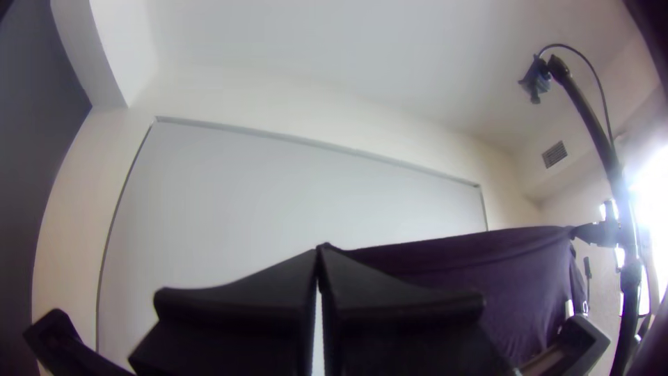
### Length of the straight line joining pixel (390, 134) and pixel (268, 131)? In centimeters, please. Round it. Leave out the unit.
61

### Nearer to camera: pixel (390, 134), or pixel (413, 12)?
pixel (413, 12)

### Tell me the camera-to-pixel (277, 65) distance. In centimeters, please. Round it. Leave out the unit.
115

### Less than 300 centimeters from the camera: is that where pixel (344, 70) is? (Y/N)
Y

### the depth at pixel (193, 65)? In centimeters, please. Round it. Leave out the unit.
115

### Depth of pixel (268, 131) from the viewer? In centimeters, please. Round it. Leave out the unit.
104

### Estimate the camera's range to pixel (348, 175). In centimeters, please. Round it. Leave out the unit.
105

